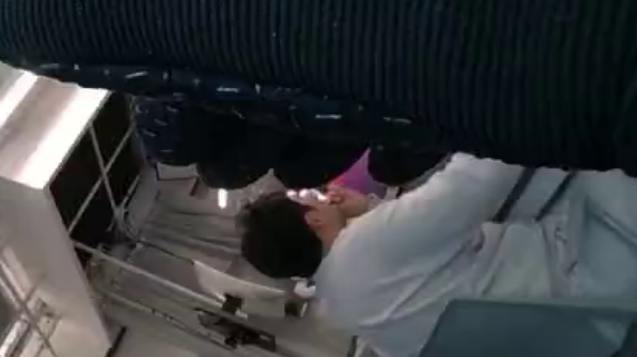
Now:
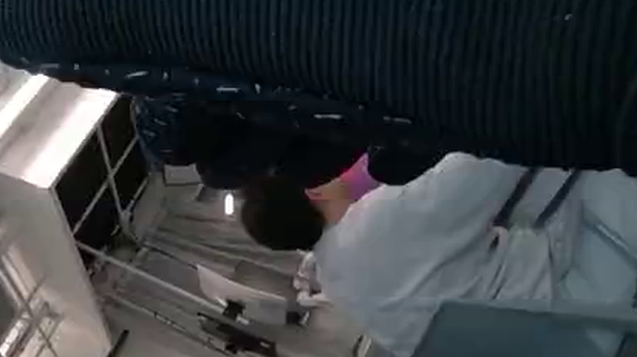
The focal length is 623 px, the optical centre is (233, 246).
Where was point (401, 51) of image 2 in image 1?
on the gripper
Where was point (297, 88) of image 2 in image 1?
on the gripper
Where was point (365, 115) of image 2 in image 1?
on the gripper
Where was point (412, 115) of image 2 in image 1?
on the gripper
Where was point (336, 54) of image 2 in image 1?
on the gripper
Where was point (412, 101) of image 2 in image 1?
on the gripper
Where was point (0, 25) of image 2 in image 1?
on the gripper
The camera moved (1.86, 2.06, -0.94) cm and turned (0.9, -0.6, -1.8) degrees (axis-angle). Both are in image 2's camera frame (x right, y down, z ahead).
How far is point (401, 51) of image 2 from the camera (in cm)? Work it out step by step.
Match in image 1: it moves with the camera, so can't triangulate
Estimated depth: about 6.8 cm
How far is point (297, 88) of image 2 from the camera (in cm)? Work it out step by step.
Match in image 1: it moves with the camera, so can't triangulate
Estimated depth: about 7.5 cm
